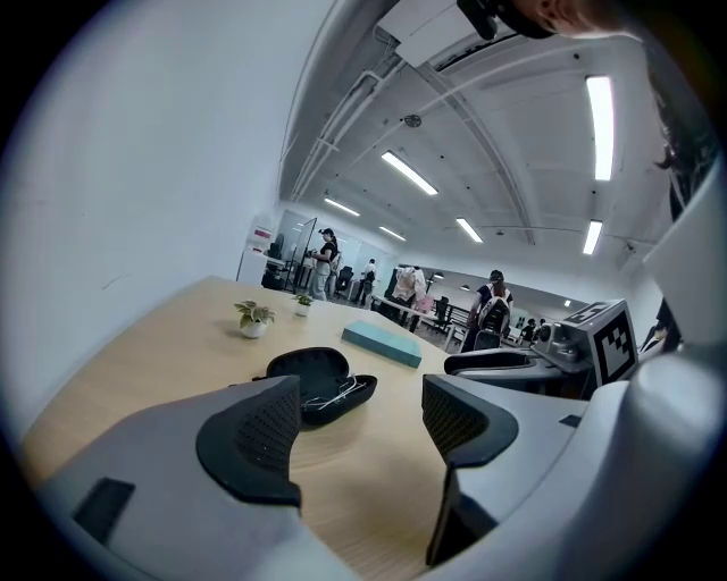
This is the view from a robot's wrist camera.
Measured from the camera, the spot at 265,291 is 0.8 m away.
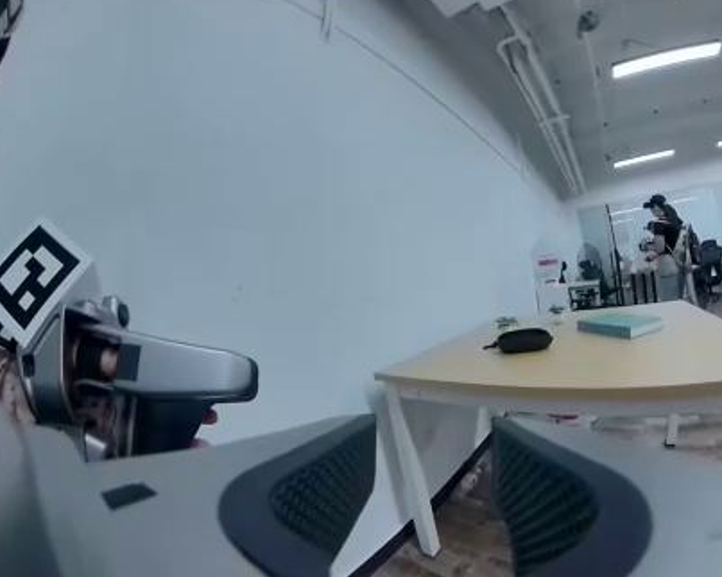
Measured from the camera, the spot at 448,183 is 1.4 m away.
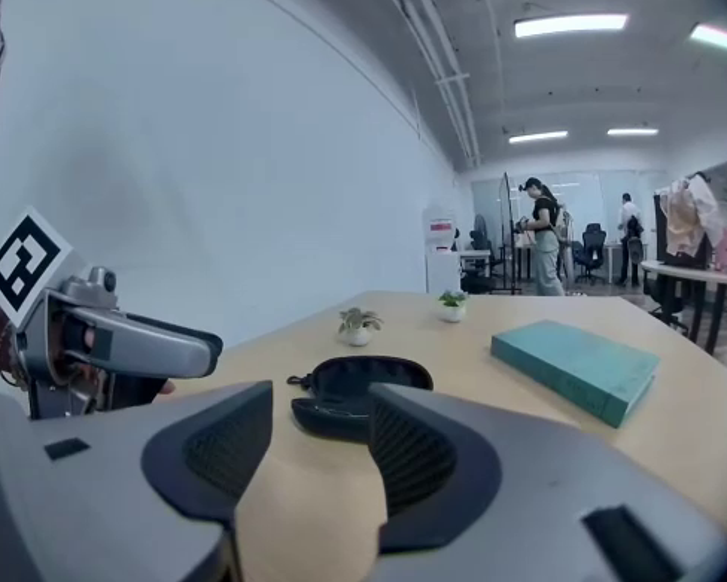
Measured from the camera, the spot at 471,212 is 4.7 m away.
